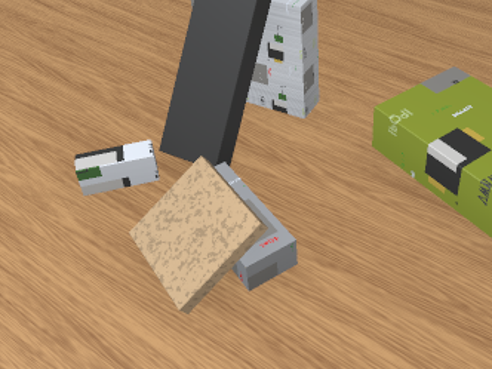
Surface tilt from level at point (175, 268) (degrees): 31
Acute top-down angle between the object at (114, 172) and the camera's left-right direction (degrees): 12
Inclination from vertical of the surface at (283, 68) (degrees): 0
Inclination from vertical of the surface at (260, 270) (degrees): 1
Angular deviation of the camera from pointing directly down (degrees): 46
